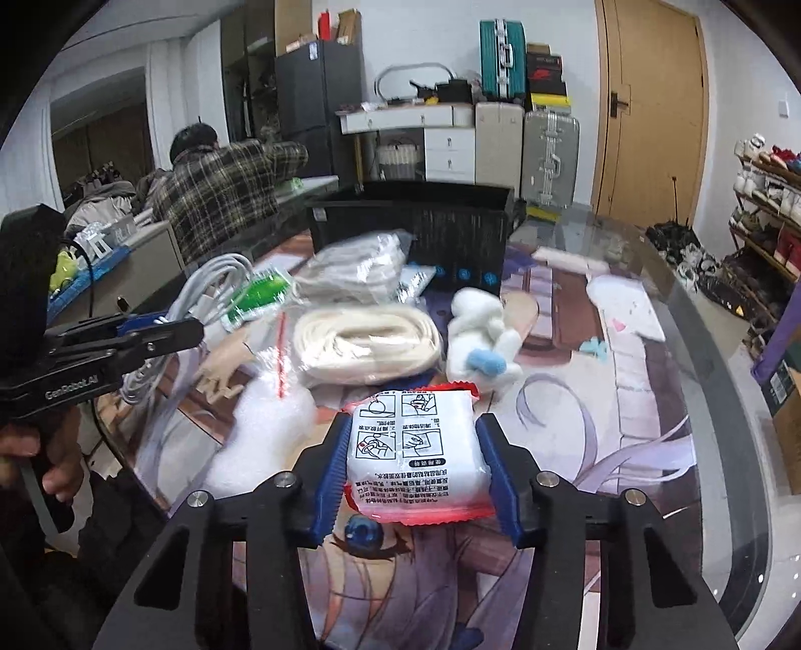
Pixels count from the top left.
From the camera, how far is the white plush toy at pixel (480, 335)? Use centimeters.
Looks like 17.3 centimeters.
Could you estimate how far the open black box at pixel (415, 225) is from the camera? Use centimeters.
Roughly 22.9 centimeters from the viewpoint.
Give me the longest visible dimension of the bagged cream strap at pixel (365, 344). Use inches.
Best guess, 3.3 inches.
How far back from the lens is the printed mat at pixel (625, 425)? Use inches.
Around 5.8 inches.
